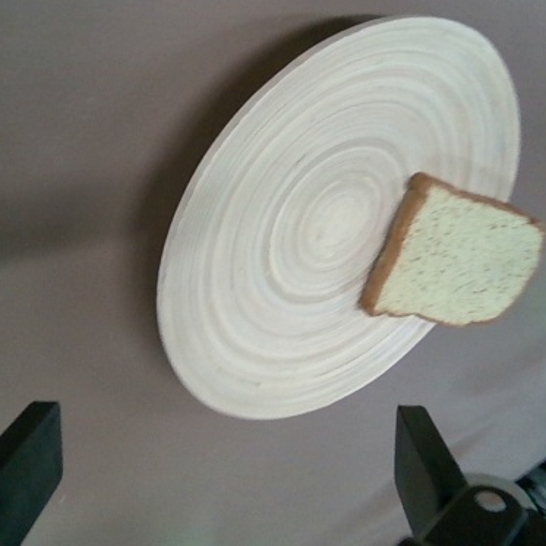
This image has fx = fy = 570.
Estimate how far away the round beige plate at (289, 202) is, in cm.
35.6
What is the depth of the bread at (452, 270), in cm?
45.4
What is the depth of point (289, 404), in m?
0.421
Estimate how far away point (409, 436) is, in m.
0.133
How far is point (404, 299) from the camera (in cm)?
43.6
